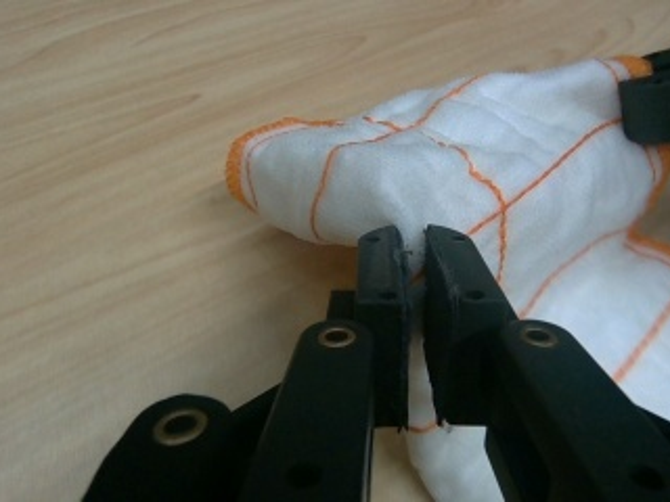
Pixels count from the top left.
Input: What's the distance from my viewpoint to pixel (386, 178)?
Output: about 0.099 meters
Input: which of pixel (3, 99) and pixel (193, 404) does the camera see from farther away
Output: pixel (3, 99)
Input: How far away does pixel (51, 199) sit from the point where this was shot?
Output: about 0.175 meters
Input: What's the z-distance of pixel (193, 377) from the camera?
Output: about 0.144 meters
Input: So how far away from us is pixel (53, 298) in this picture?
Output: about 0.155 meters
